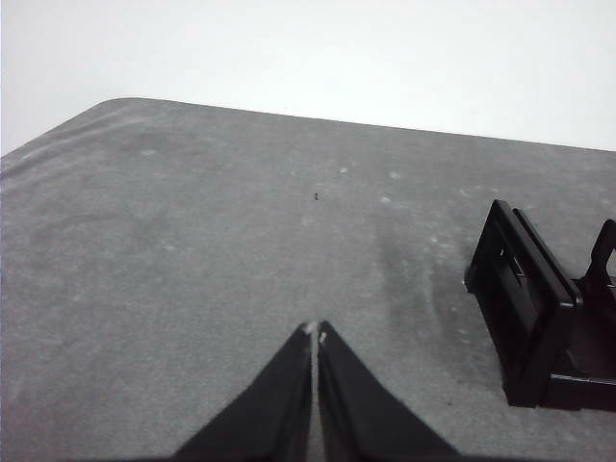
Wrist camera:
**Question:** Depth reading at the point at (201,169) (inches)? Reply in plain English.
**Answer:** It's roughly 19.8 inches from the lens.

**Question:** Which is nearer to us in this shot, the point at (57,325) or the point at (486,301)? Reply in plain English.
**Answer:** The point at (57,325) is nearer.

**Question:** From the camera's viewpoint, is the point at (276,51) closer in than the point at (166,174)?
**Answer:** No.

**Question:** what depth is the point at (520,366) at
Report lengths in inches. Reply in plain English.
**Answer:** Around 10.0 inches.

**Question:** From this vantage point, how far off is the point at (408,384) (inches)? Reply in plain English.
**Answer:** 10.5 inches, roughly.

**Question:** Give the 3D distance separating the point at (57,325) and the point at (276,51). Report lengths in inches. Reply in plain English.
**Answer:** Looks like 19.9 inches.

